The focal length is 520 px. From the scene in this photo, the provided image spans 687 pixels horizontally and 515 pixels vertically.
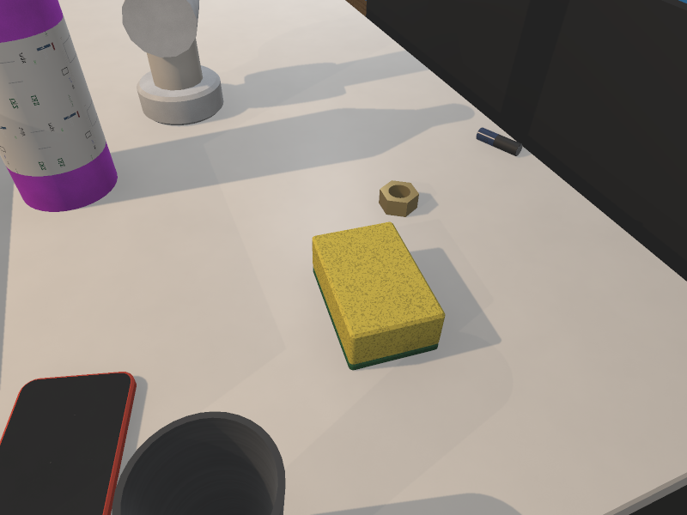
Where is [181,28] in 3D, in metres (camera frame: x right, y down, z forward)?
(-0.166, -0.234, 0.533)

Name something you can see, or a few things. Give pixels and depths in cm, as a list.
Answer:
- battery (499, 142): 56.6 cm
- sponge (375, 295): 36.3 cm
- nut (398, 204): 47.8 cm

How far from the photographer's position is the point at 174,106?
1.904 feet

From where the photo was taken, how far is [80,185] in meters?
0.48

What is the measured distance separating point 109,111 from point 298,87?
0.23 meters

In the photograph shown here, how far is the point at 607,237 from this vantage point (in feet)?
1.55

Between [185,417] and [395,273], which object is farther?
[395,273]

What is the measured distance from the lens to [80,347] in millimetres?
374

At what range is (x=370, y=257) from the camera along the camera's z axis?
1.282 feet

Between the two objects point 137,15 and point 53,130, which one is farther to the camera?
point 137,15

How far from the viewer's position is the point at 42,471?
30.1 centimetres

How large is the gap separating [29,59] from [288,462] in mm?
352

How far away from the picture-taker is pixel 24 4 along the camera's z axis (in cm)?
37.6

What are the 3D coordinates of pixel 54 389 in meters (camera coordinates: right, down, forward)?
(-0.189, 0.086, 0.340)

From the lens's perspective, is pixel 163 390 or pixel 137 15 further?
pixel 137 15

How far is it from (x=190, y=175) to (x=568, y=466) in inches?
16.49

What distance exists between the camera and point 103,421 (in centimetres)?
32.4

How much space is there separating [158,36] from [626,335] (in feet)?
1.69
